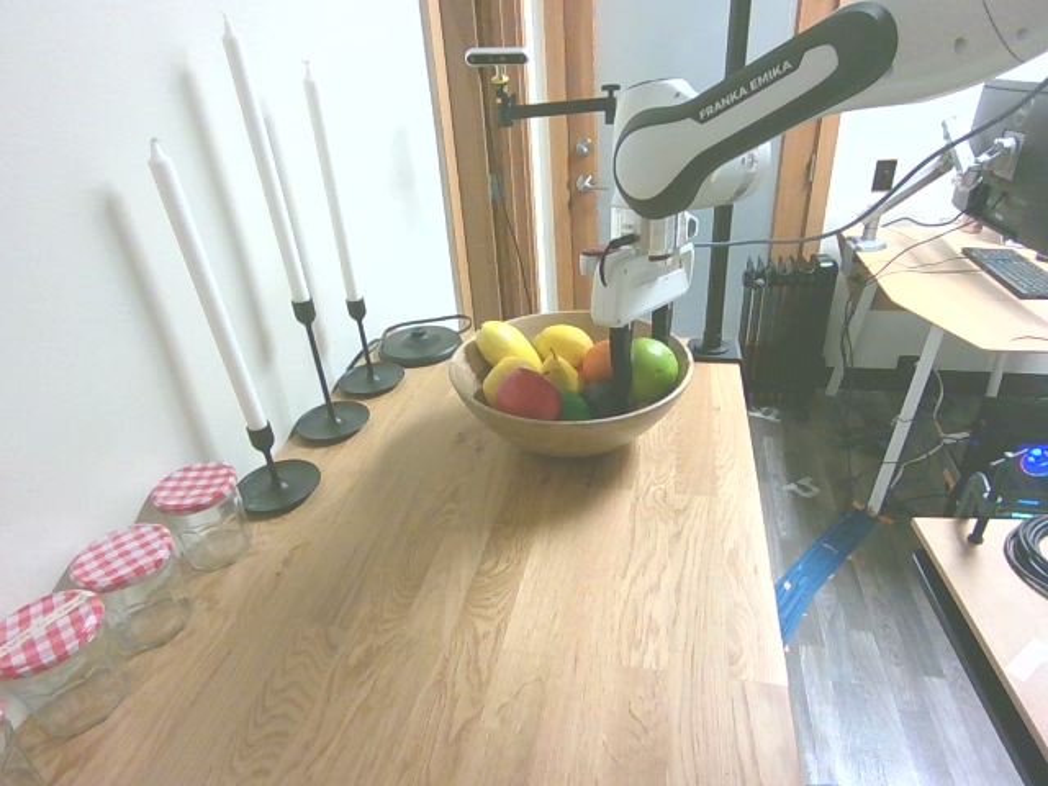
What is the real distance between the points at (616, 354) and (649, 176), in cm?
24.4
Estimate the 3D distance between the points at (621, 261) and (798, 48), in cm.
26.2
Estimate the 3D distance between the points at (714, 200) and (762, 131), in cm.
11.5
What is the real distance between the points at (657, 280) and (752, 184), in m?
0.160
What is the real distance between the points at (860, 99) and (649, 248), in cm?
27.0
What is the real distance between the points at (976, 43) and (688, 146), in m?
0.207
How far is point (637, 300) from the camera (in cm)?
74.2
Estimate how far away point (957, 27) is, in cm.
44.6
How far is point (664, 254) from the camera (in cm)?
74.8
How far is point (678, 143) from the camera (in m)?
0.564
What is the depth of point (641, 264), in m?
0.729
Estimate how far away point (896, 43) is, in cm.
45.8
